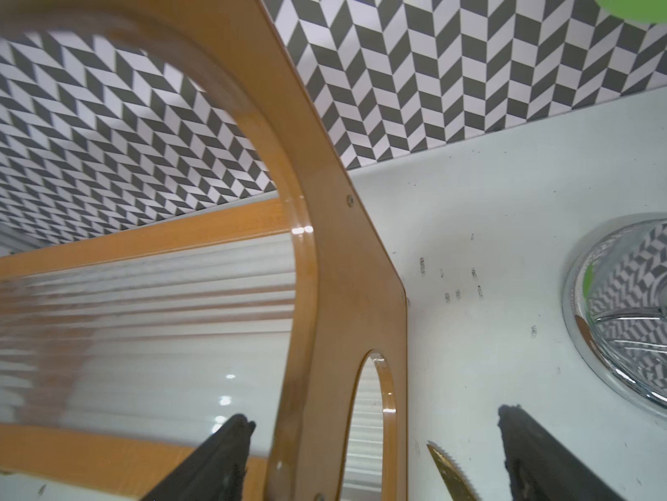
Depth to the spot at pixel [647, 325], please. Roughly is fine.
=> 17 cm.
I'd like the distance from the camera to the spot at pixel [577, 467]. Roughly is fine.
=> 6 cm.
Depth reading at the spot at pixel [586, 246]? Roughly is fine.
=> 23 cm.
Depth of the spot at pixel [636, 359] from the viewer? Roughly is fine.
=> 17 cm.
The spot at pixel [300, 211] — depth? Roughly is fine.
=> 10 cm.
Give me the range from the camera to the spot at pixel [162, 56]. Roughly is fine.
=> 7 cm.
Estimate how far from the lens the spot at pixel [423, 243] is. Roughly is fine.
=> 30 cm.
